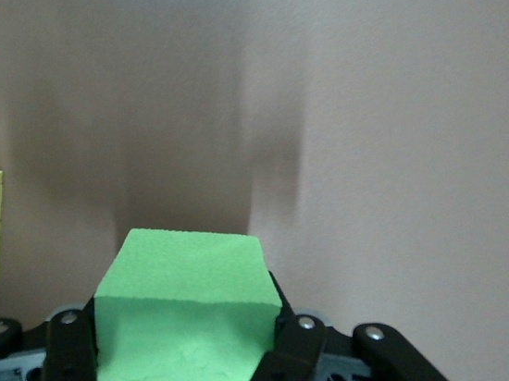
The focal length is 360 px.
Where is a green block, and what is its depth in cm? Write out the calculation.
Pixel: (189, 301)
Edge pixels: (95, 305), (279, 305)
Span in pixels = 279 - 95 = 184 px
Physical span ~ 5.8 cm
Depth = focal length * physical span / span in pixels = 360 * 5.8 / 184 = 11.3 cm
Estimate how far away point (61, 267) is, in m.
0.193
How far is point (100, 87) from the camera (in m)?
0.177
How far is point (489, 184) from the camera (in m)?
0.185
